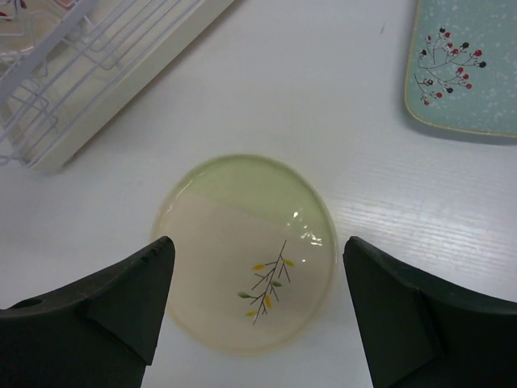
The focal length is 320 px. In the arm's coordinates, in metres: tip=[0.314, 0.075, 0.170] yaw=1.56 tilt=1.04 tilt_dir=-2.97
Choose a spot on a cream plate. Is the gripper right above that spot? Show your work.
Cream plate: pixel (250, 229)
Where the gripper would land: (312, 247)
Gap right in the image ≈ -0.066 m
Gap up in the image ≈ 0.020 m
Image right, in the arm's axes = (cos(yaw), sin(yaw)) = (cos(1.56), sin(1.56)) = (0.011, 1.000)
Image up, in the arm's axes = (-sin(yaw), cos(yaw)) = (-1.000, 0.011)
Move = gap right × image right + gap up × image up = -0.066 × (0.011, 1.000) + 0.020 × (-1.000, 0.011) = (-0.021, -0.066) m
New position = tip + move = (0.314, 0.075) + (-0.021, -0.066) = (0.293, 0.009) m
Distance to move = √((-0.021)² + (-0.066)²) = 0.069 m
Lined up (within 0.02 m)? 0.069 ≥ 0.02, so no
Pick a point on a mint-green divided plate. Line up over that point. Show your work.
Mint-green divided plate: pixel (462, 66)
Where the gripper would land: (312, 247)
Gap right in the image ≈ 0.148 m
Gap up in the image ≈ 0.166 m
Image right, in the arm's axes = (cos(yaw), sin(yaw)) = (cos(1.56), sin(1.56)) = (0.011, 1.000)
Image up, in the arm's axes = (-sin(yaw), cos(yaw)) = (-1.000, 0.011)
Move = gap right × image right + gap up × image up = 0.148 × (0.011, 1.000) + 0.166 × (-1.000, 0.011) = (-0.164, 0.150) m
New position = tip + move = (0.314, 0.075) + (-0.164, 0.150) = (0.150, 0.225) m
Distance to move = √((-0.164)² + 0.150²) = 0.222 m
Lined up already (within 0.02 m)? 0.222 ≥ 0.02, so no
